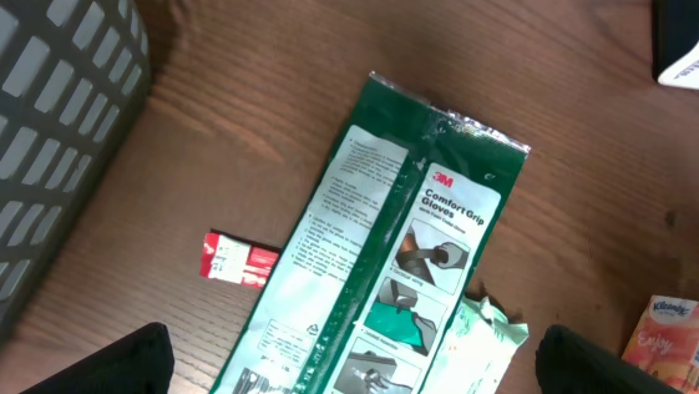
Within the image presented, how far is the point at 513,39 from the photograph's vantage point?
363 millimetres

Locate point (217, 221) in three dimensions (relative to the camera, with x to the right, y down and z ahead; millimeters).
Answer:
(-101, 19, 311)

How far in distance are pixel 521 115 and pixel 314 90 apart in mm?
181

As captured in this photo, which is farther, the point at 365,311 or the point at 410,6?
the point at 410,6

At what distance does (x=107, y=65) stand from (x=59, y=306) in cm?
18.1

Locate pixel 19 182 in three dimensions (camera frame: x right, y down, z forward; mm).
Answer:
(-163, -7, 199)

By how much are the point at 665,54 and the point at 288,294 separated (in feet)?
1.284

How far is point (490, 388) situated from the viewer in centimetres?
28.9

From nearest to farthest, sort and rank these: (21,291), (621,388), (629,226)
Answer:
(621,388), (21,291), (629,226)

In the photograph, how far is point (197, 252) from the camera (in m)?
0.306

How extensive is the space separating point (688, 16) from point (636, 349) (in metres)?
0.283

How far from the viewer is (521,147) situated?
31.6 cm

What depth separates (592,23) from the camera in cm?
37.5

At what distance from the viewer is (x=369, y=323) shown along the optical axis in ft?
0.939

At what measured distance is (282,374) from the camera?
281mm

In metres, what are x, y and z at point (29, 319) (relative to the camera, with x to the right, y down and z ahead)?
(-0.230, 0.088, 0.287)

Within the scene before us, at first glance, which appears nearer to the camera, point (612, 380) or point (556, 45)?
point (612, 380)

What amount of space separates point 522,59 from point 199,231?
312mm

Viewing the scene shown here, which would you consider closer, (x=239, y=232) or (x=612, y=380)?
(x=612, y=380)

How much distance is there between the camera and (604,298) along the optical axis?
33.9cm

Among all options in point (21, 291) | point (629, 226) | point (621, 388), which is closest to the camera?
point (621, 388)

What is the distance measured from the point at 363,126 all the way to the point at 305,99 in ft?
0.178

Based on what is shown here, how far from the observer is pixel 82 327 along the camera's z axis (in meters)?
0.291
